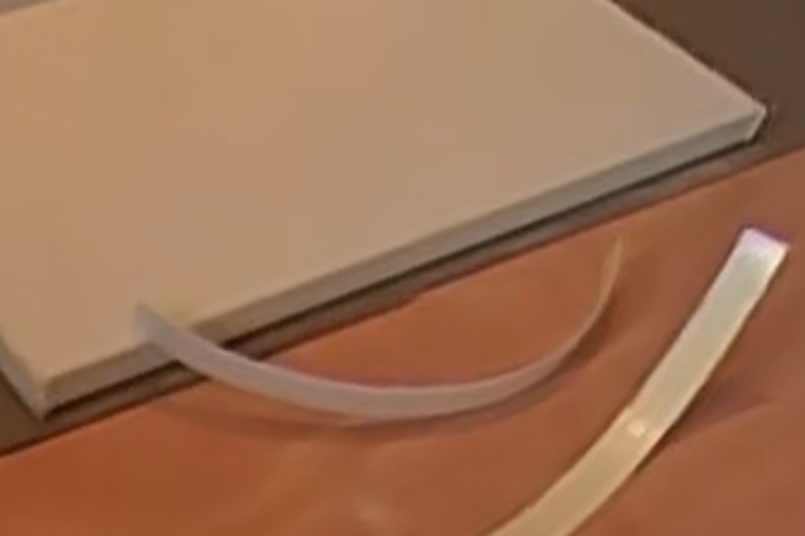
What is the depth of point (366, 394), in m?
0.84
